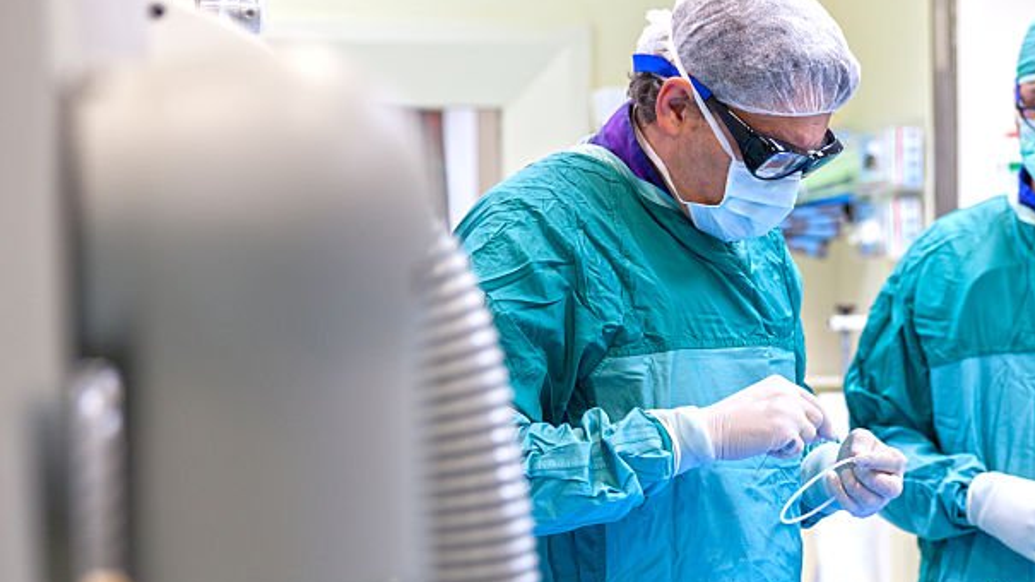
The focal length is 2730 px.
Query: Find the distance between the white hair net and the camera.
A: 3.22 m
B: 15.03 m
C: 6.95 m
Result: A
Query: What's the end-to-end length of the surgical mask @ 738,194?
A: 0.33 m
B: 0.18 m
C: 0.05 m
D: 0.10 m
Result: B
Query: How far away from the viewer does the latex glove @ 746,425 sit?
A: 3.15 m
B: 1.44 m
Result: A
